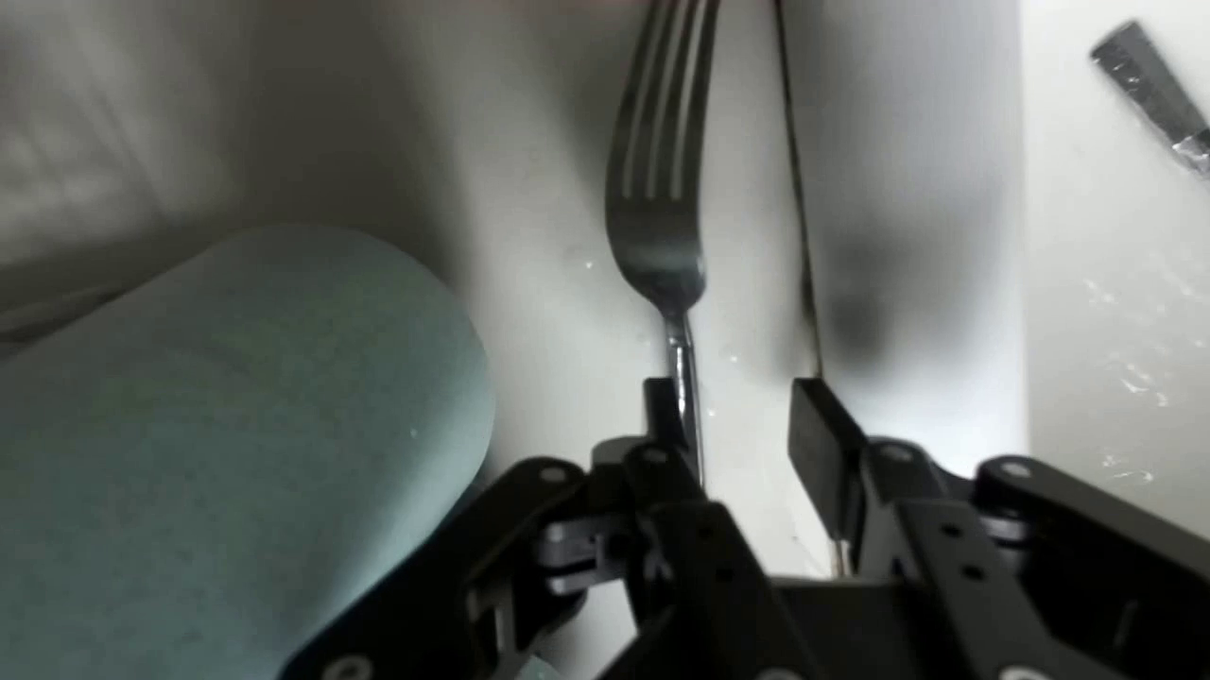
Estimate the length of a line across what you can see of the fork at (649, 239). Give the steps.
Real size ≈ 2.3 cm
Edges: (608, 238), (701, 241)
Size in pixels = √((701 − 608)² + (241 − 238)²) = 93 px
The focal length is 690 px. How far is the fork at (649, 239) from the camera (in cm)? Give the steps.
Distance from the camera = focal length × real size / size in pixels = 690 × 2.3 / 93 = 17.1 cm
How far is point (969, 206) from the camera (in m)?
0.143
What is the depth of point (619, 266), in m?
0.175
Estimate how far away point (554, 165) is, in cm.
18.2
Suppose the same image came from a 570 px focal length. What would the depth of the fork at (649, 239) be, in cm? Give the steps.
Distance from the camera = focal length × real size / size in pixels = 570 × 2.3 / 93 = 14.1 cm
